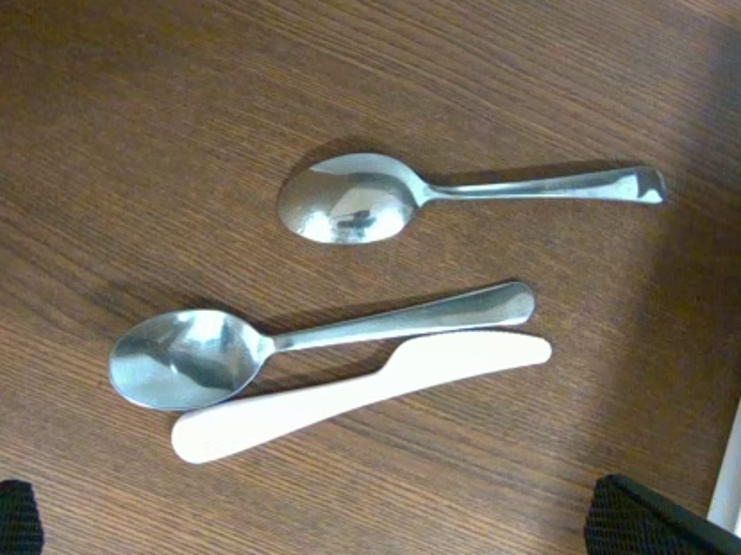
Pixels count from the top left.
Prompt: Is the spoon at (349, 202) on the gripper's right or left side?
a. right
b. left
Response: a.

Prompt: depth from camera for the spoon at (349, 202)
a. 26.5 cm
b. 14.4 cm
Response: a.

